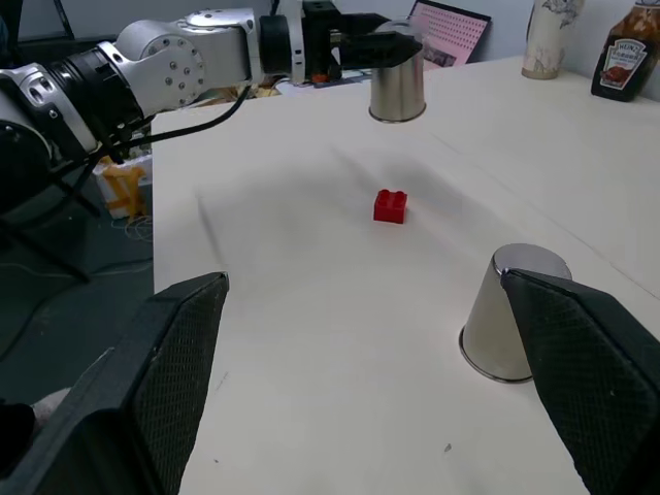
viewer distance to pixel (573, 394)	7.5 centimeters
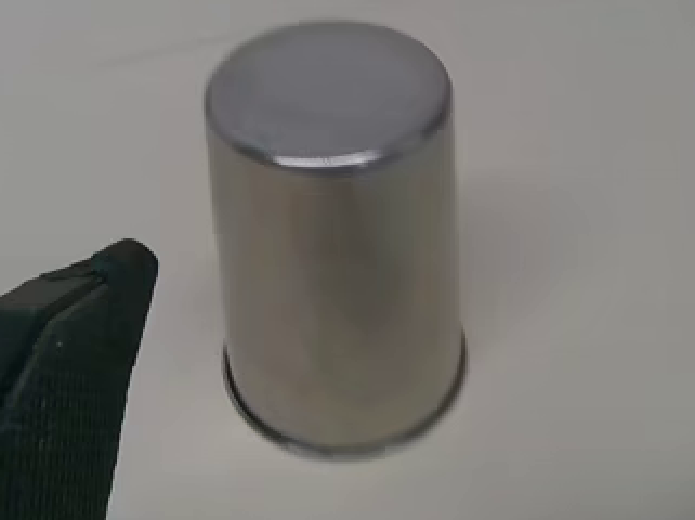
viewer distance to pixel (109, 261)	9.5 centimeters
